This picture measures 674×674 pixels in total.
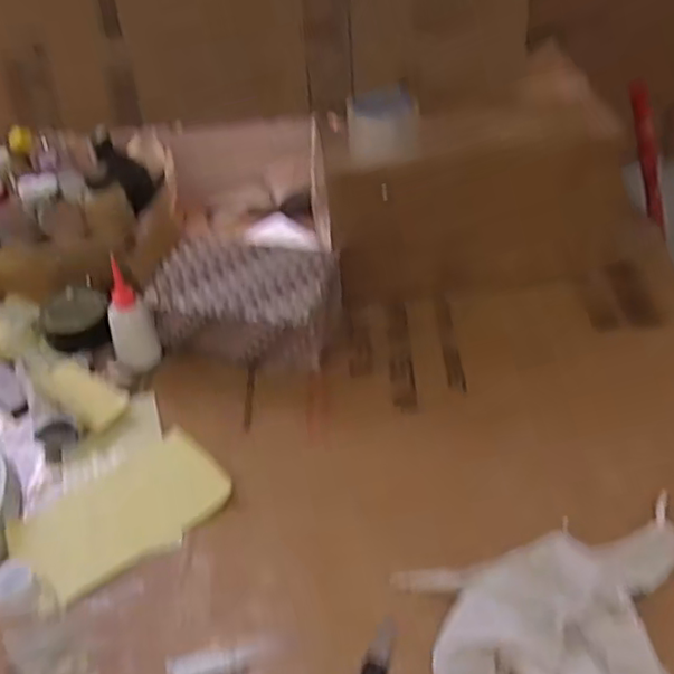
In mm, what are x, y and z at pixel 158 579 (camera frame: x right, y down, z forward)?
(-181, 245, 701)

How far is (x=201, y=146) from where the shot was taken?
52.82 inches

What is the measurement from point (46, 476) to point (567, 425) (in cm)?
60.2

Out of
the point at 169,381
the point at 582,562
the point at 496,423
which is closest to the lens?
the point at 582,562

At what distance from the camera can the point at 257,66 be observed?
3.198 feet

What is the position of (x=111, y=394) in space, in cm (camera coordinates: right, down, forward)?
(-28.2, 7.1, 86.1)

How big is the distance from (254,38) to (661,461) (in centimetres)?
72.0

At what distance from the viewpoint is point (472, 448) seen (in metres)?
0.81

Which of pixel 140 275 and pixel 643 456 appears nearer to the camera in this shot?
pixel 643 456

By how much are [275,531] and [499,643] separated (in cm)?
23.7

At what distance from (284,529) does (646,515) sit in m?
0.36

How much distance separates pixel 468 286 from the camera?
1.02 meters

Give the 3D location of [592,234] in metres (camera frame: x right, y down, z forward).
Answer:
(0.352, -0.143, 1.015)

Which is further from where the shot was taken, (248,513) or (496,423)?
(496,423)

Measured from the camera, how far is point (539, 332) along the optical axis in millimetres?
963

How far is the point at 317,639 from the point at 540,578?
20.8 centimetres

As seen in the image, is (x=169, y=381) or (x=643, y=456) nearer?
(x=643, y=456)

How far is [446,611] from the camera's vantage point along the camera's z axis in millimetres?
667

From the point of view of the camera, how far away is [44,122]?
1026mm

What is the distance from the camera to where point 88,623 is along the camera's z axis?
26.09 inches

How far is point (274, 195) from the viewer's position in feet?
3.78

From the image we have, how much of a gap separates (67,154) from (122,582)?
0.63 m

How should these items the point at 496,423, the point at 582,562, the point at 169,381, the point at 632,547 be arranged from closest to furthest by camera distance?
the point at 582,562
the point at 632,547
the point at 496,423
the point at 169,381
